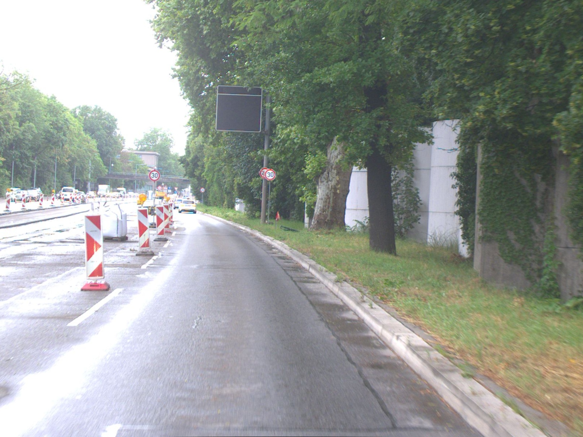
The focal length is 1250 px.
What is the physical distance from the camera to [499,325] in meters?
13.1

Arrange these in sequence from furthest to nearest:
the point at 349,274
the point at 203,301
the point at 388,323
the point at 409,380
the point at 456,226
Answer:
the point at 456,226 > the point at 349,274 > the point at 203,301 > the point at 388,323 > the point at 409,380

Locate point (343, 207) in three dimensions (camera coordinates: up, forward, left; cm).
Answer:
(42, 4520, -189)

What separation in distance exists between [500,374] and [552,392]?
1297 mm

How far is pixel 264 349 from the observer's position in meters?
12.5

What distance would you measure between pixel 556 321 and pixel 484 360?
95.0 inches

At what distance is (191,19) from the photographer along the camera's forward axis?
205 feet

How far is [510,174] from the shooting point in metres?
25.3

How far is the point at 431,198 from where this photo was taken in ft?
146

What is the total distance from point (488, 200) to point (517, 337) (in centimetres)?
1600

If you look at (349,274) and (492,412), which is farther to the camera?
(349,274)

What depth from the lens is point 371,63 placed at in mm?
30422

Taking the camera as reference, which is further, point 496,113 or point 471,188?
point 471,188

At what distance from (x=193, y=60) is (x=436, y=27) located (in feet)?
154

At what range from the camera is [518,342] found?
460 inches

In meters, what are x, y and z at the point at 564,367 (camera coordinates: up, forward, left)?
(-1.23, 10.40, -2.26)

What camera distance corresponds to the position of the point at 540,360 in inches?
418

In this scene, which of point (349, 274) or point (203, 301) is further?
point (349, 274)

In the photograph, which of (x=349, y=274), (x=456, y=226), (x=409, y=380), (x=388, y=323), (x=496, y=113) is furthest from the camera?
(x=456, y=226)

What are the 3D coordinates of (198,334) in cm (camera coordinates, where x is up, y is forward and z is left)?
(-127, 1382, 103)

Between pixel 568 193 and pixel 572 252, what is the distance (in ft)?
3.16

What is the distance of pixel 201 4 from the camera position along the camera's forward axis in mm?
59523

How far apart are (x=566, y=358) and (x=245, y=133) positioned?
63432mm
